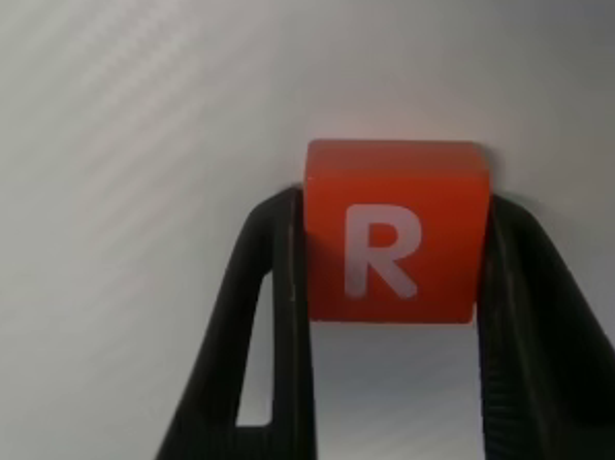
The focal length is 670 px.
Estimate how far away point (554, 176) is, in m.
0.117
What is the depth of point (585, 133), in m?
0.113
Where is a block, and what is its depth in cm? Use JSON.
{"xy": [397, 192], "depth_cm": 10.4}
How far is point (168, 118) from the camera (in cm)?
11.4
